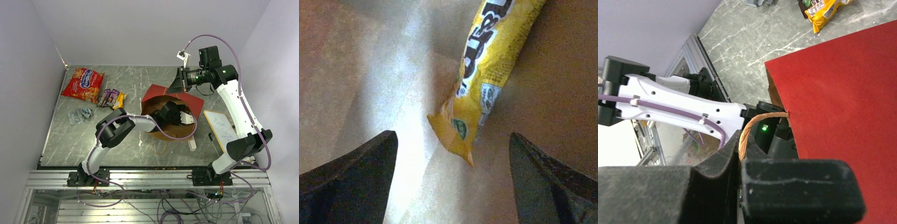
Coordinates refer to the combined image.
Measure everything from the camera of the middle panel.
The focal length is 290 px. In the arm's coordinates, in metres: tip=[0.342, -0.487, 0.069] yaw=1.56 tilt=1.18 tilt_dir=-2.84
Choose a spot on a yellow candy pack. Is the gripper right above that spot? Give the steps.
Yellow candy pack: at (498, 51)
Going straight down, the gripper lands at: (508, 146)
Error right in the image ≈ 0.011 m (measured parallel to the ground, though from here the point appears left of the landing spot)
Error up in the image ≈ 0.051 m
Image right, in the arm's axes = (cos(yaw), sin(yaw)) = (cos(1.56), sin(1.56)) = (0.011, 1.000)
Image up, in the arm's axes = (-sin(yaw), cos(yaw)) = (-1.000, 0.011)
Move = error right · image right + error up · image up = 0.011 · (0.011, 1.000) + 0.051 · (-1.000, 0.011) = (-0.051, 0.012) m
Target = tip + move = (0.342, -0.487) + (-0.051, 0.012) = (0.291, -0.475) m
Length of the move = √((-0.051)² + 0.012²) = 0.052 m
Lined up (within 0.02 m)? 0.052 ≥ 0.02, so no
